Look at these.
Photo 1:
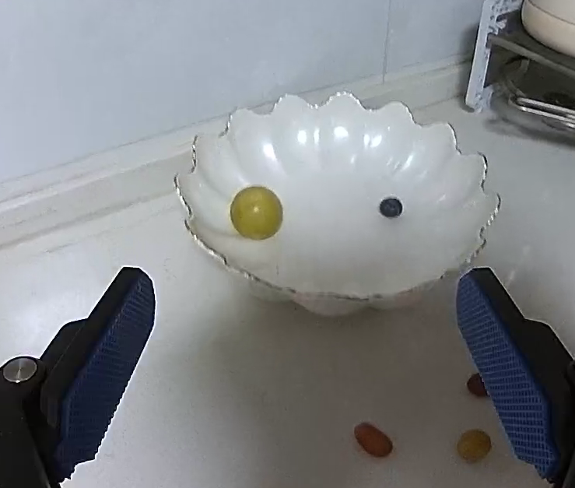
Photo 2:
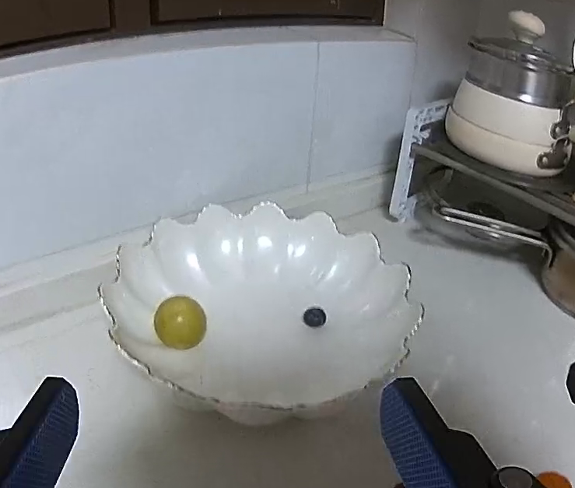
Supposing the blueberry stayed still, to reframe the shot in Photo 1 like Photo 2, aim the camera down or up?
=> up
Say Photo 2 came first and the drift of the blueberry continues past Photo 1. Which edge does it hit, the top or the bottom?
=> the top
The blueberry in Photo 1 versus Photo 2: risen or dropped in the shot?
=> risen
